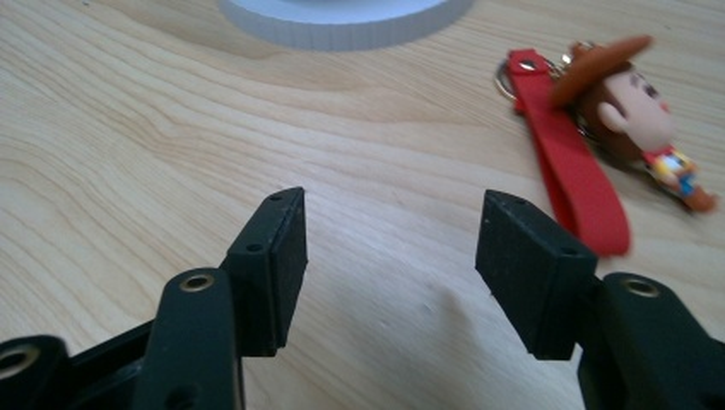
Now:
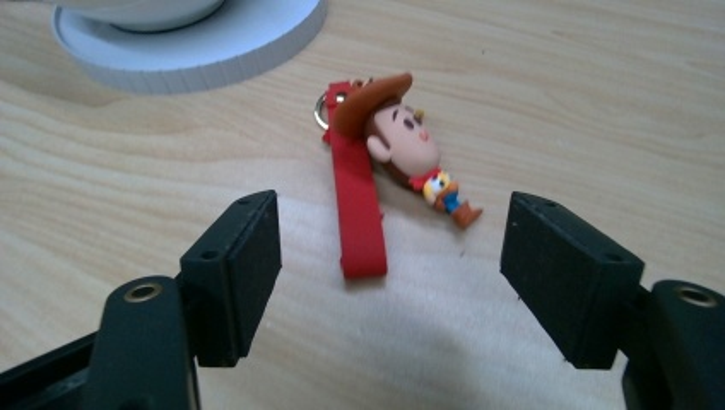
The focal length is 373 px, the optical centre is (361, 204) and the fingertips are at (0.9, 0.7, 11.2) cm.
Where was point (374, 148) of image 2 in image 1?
[611, 116]
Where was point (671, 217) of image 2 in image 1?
out of view
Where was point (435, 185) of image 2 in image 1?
[671, 163]
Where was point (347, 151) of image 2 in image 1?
[551, 120]
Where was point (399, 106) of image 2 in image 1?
[633, 73]
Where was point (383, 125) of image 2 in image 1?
[619, 92]
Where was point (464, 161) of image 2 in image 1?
[677, 142]
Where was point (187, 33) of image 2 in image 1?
out of view
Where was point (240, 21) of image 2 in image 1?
out of view
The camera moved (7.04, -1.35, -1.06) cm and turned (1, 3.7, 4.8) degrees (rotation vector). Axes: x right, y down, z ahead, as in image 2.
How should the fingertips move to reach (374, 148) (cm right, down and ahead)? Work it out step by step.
Match in image 1: (611, 116)
Lens distortion: small
Without the rotation = (611, 116) rotated by (-1, -3.7, -4.8) degrees = (569, 107)
Shift in x = 569 - 374 = 195 px
Pixels from centre = 569 - 361 = 208 px
Depth = (focal length * move right - pixels from centre * move ahead) / shift = (373 * 7.04 - 208 * (-1.06)) / 195 = (2625.92 - (-220.48)) / 195 = 2846.4 / 195 = 14.6 cm
Right of the camera = (x - centre x) * depth / focal length = (374 - 361) * 14.6 / 373 = 0.5 cm
Down from the camera = (y - centre y) * depth / focal length = (148 - 204) * 14.6 / 373 = -2.2 cm
Offset = (right, down, depth) - fingertips = (0.5, -2.2, 14.6) - (0.9, 0.7, 11.2) = (-0.4, -2.9, 3.4) cm
Is that point where the fingertips would close? no
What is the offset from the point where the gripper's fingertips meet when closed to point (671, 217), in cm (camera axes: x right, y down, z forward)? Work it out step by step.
Match in image 1: out of view, so can't triangulate
Depth ~ 15.6 cm
Right of the camera = (x - centre x) * depth / focal length = (671 - 361) * 15.6 / 373 = 13.0 cm
Down from the camera = (y - centre y) * depth / focal length = (217 - 204) * 15.6 / 373 = 0.5 cm
Offset = (right, down, depth) - fingertips = (13.0, 0.5, 15.6) - (0.9, 0.7, 11.2) = (12.1, -0.2, 4.4) cm
Is that point where the fingertips would close? no
